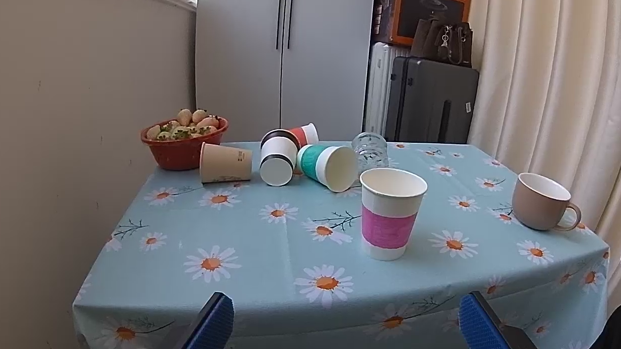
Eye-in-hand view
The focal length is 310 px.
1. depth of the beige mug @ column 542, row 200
It's about 40.6 cm away.
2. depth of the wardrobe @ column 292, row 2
It's about 139.3 cm away.
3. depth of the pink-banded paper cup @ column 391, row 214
It's about 31.8 cm away.
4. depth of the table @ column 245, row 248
It's about 35.1 cm away.
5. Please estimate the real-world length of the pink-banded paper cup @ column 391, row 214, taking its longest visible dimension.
Probably 10.6 cm.
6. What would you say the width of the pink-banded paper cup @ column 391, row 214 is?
Roughly 6.0 cm.
